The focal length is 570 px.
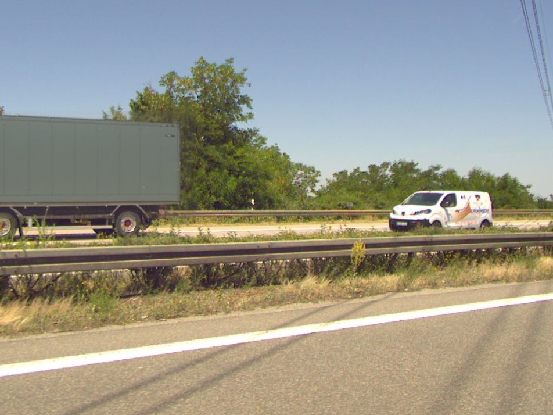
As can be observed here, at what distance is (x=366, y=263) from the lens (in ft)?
36.1

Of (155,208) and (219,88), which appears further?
(219,88)

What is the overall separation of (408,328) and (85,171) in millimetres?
14558

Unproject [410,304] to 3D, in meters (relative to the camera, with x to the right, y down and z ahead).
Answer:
(1.79, 1.27, 8.25)

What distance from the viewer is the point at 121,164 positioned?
19657 mm

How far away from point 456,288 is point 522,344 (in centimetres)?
356

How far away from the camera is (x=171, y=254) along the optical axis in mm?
8175

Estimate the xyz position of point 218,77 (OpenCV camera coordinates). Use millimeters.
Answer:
(-3630, -7704, 34805)

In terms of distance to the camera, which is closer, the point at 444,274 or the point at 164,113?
the point at 444,274

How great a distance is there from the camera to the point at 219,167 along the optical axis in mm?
35237

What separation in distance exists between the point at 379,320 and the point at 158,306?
271 centimetres

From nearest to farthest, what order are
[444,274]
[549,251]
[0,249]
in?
[0,249]
[444,274]
[549,251]

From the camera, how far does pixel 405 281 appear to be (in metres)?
10.3

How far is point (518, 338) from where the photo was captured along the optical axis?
6.54 meters

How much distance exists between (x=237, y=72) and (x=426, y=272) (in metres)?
27.5

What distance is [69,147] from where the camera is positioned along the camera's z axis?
722 inches

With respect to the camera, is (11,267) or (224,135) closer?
(11,267)

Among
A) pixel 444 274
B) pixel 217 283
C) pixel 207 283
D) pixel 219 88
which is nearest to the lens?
pixel 217 283

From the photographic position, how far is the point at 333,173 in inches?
1795

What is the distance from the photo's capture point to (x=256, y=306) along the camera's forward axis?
7.90 meters

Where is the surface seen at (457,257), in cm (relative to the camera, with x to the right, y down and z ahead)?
(348, 92, 1201)

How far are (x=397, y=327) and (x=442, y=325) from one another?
609 mm

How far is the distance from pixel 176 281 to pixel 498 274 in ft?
22.0
